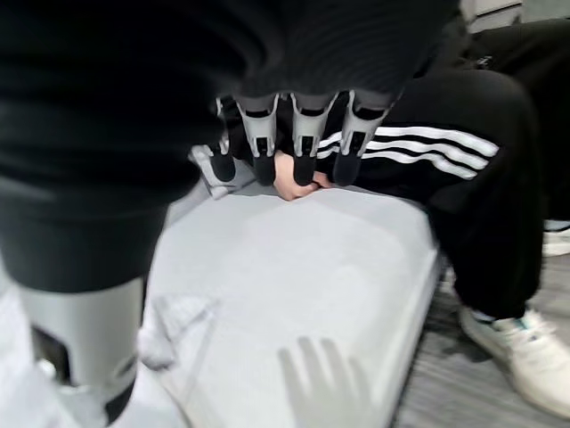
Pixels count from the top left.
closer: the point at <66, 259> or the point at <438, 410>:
the point at <66, 259>
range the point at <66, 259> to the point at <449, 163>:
13.7in
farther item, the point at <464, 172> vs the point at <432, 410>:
the point at <432, 410>
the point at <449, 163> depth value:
12.0in
